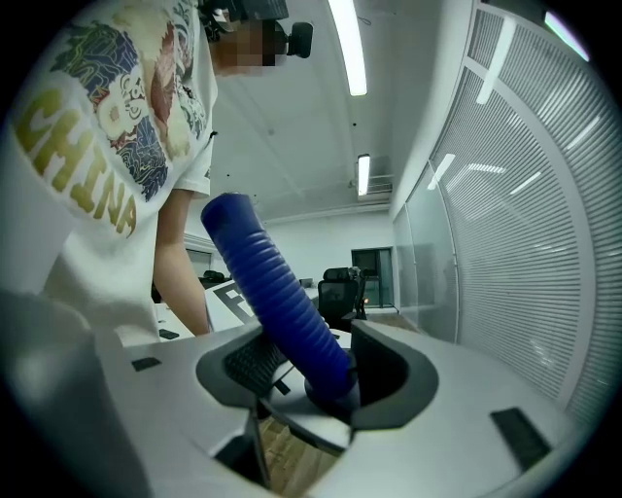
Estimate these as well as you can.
the surface at column 345, row 161 distance from the surface at column 407, row 275 (cm):
300
measured distance the surface at column 345, row 142 to the surface at column 376, row 269 (cm):
348
d(the surface at column 334, row 207, the surface at column 392, row 275) (cm):
268
lens-to-surface at column 407, row 275 distance (cm):
290
camera depth of the surface at column 345, row 161 (cm):
318
the surface at column 345, row 142 or the surface at column 392, row 275 farther away:
surface at column 392, row 275
